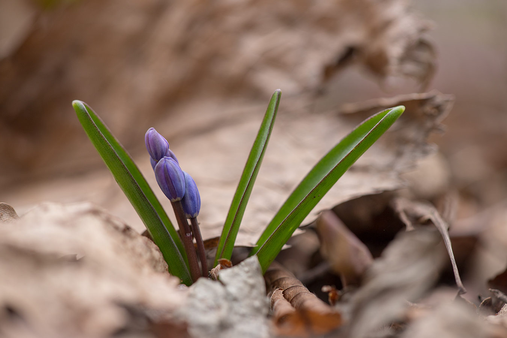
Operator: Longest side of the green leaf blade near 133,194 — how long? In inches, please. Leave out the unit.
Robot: 2.0
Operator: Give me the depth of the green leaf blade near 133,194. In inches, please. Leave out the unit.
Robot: 4.2
